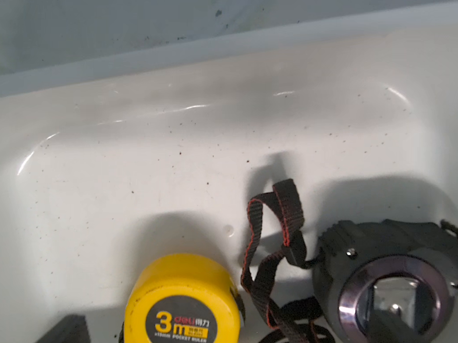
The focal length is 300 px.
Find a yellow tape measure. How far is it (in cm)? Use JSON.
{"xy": [181, 314], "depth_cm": 14.2}
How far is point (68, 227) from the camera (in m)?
0.160
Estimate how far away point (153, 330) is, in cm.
14.4
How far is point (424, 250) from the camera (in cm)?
13.6
